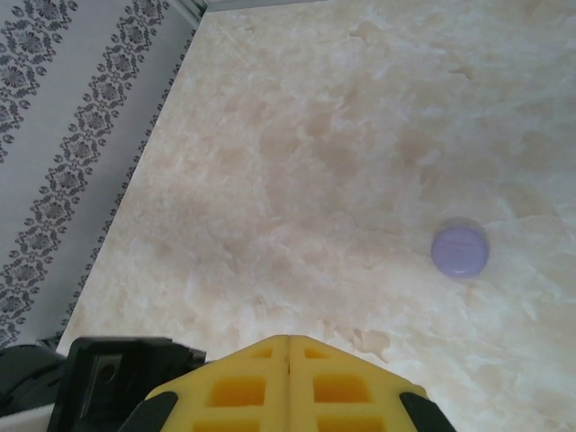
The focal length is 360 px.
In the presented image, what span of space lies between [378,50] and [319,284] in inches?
12.12

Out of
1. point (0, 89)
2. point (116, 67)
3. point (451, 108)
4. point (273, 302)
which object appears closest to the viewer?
point (451, 108)

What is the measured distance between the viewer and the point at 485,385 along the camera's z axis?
0.304 metres

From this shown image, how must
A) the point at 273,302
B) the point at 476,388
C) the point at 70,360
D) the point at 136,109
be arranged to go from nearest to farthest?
the point at 70,360
the point at 476,388
the point at 273,302
the point at 136,109

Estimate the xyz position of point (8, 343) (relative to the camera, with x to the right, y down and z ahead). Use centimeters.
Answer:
(-50.5, 22.3, 63.2)

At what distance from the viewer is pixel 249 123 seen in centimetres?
53.8

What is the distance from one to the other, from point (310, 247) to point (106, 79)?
1.674 ft

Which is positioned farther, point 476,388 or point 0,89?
point 0,89

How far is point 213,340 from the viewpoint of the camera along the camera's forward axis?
46.1cm

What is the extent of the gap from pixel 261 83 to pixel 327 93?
0.124 m

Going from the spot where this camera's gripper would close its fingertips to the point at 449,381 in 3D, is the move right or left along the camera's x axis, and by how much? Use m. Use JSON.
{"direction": "right", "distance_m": 0.146}

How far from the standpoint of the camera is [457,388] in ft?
1.028

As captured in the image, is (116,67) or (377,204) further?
(116,67)

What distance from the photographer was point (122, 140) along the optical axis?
697mm

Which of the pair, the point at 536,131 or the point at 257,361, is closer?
the point at 257,361

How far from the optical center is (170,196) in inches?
23.04

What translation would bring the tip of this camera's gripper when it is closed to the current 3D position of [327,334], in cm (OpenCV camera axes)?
(4.2, 9.0, 29.4)

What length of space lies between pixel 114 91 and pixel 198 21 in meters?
0.235

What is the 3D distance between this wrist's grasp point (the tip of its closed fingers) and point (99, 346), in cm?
7.7

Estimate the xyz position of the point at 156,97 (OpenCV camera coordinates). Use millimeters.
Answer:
(-273, -252, 728)

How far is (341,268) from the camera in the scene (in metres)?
0.400

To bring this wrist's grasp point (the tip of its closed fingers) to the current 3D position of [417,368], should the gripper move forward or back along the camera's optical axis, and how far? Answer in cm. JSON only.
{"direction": "forward", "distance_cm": 24.1}

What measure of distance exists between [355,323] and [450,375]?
0.100 metres

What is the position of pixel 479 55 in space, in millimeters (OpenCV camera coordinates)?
(211, -181, 387)

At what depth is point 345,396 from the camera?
0.238 feet

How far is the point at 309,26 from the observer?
531mm

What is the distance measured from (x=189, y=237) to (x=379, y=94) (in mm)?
335
